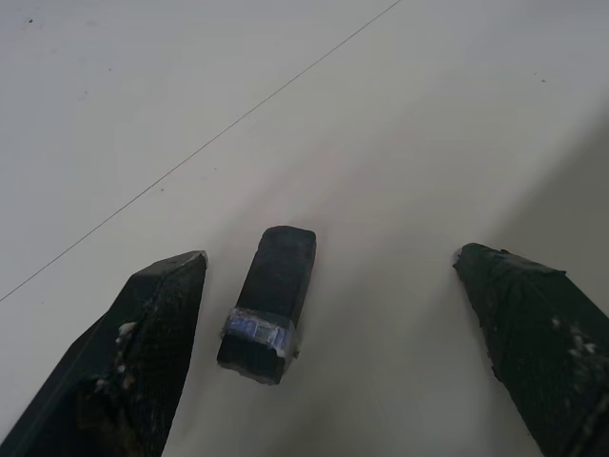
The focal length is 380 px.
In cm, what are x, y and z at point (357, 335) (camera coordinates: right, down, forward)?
(1.4, 2.8, 9.9)

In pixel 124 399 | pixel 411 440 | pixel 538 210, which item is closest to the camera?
pixel 124 399

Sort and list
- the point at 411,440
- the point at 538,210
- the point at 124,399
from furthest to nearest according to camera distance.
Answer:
the point at 538,210 → the point at 411,440 → the point at 124,399

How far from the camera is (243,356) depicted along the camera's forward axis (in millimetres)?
90

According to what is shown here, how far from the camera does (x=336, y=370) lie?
0.312 ft

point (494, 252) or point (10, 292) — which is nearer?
point (494, 252)

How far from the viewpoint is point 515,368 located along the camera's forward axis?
7.5 centimetres

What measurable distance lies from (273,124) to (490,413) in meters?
0.118

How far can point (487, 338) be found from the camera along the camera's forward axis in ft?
0.276

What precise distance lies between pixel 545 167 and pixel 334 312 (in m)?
0.082

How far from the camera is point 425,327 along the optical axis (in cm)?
9.8

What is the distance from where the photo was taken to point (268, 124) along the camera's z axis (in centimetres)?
14.8

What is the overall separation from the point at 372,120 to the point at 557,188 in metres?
0.065

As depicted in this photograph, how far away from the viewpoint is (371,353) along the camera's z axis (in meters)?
0.096

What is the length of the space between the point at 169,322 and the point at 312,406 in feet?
0.136

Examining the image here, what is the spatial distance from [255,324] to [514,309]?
0.057m

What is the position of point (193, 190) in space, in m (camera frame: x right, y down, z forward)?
(-0.040, -0.014, 0.135)

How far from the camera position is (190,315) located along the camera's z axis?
3.35 inches

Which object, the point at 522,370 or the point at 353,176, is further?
the point at 353,176

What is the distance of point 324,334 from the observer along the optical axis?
3.95 inches

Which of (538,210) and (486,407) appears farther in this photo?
(538,210)

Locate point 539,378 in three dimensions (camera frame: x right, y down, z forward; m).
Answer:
(0.043, 0.028, 0.069)

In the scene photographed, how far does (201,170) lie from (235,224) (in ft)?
0.096
